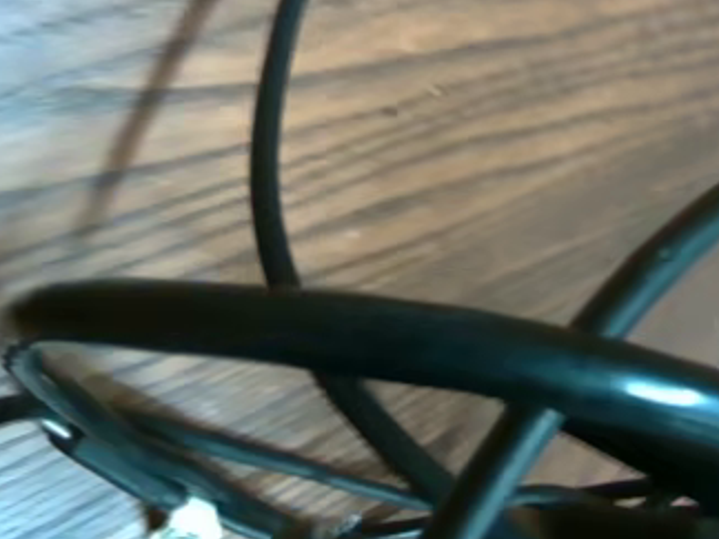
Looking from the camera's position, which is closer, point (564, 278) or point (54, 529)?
point (54, 529)

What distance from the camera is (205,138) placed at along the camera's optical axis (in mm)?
132

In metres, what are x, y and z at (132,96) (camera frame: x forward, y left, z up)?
(0.122, 0.039, 0.029)

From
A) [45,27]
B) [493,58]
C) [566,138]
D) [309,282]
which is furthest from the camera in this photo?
[566,138]

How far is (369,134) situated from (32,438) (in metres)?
0.09

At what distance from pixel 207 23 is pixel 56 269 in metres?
0.05

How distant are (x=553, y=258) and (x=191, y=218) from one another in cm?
11.6

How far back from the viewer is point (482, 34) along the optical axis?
6.81 inches

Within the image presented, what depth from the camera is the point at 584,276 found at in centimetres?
22.4

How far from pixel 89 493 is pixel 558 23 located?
0.16 m

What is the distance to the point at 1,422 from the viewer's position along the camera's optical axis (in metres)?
0.12

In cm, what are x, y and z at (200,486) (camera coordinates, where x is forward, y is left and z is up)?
(14.5, 3.3, -4.5)

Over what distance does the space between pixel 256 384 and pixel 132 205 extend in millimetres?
48

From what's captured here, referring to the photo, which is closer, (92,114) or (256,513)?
(92,114)

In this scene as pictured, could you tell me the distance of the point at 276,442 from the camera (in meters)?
0.16

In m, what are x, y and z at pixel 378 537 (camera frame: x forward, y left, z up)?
(0.183, -0.005, -0.069)

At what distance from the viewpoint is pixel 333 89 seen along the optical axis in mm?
149

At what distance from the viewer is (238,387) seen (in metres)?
0.15

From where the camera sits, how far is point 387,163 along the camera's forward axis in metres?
0.16

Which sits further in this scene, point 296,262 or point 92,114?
point 296,262

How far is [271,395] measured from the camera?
6.11 inches

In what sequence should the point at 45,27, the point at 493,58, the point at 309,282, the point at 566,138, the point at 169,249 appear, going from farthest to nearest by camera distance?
the point at 566,138 > the point at 493,58 > the point at 309,282 > the point at 169,249 > the point at 45,27

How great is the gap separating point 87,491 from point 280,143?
0.08 meters
